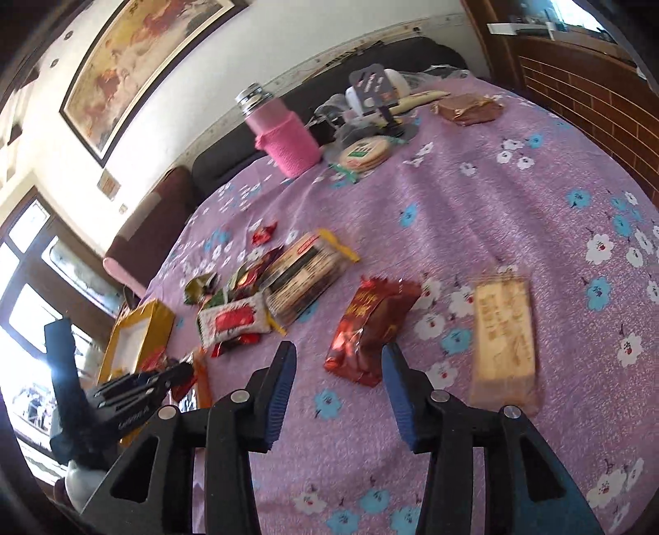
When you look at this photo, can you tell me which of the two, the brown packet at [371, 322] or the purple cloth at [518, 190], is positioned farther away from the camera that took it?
My answer is the purple cloth.

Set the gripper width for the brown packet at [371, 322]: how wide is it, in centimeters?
The brown packet at [371, 322]: about 3.6 cm.

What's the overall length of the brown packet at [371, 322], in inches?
2.7 in or so.

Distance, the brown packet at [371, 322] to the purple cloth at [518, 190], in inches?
~7.0 in

